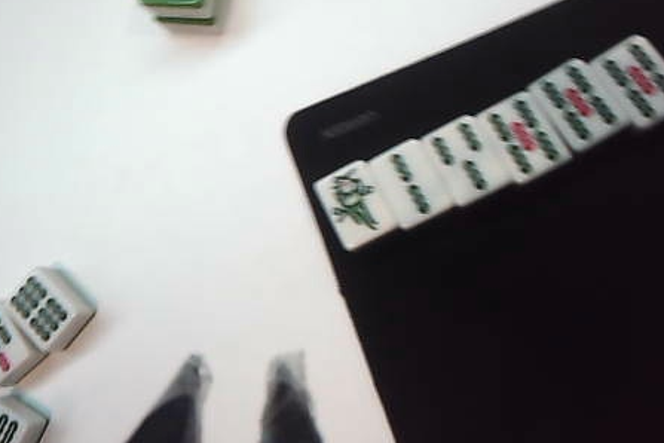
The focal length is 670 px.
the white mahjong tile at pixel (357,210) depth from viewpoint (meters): 0.380
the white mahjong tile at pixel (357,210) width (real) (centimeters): 3.2
